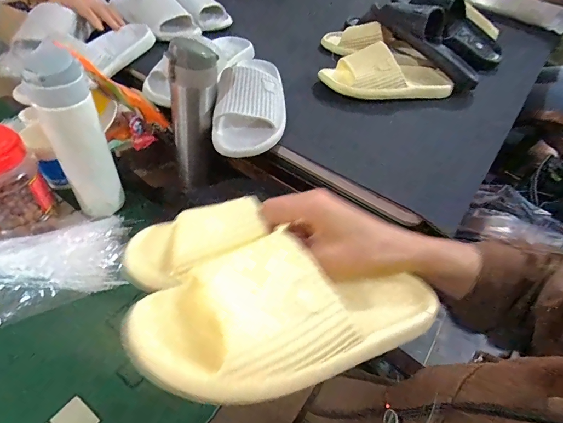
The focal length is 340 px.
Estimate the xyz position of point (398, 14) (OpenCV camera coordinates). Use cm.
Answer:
(22.7, -38.0, 65.5)

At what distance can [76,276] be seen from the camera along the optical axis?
421 mm

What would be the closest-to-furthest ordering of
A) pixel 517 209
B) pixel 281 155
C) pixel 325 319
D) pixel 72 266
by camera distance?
pixel 325 319
pixel 72 266
pixel 281 155
pixel 517 209

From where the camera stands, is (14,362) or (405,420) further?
(14,362)

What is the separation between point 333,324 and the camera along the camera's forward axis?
212 millimetres

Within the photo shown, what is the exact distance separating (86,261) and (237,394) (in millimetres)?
331

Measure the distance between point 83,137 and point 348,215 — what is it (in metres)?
0.344

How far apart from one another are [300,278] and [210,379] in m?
0.082

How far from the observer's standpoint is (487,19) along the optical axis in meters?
0.777

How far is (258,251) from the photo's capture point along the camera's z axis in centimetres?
25.1

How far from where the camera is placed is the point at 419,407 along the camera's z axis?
0.267m

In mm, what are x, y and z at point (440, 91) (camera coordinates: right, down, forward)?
(295, -223, 632)

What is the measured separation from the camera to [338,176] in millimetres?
469

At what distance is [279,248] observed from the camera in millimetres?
247

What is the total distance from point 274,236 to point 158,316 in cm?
9.7

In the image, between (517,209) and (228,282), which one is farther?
(517,209)

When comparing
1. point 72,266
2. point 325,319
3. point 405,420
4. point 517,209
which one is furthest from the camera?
point 517,209

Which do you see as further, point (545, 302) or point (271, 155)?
point (271, 155)

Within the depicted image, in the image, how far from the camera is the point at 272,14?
48.05 inches

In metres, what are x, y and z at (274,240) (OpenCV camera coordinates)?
(-0.006, 0.022, 0.255)

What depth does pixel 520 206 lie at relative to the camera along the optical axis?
741 millimetres

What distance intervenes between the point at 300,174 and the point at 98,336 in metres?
0.332

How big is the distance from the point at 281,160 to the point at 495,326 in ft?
1.105
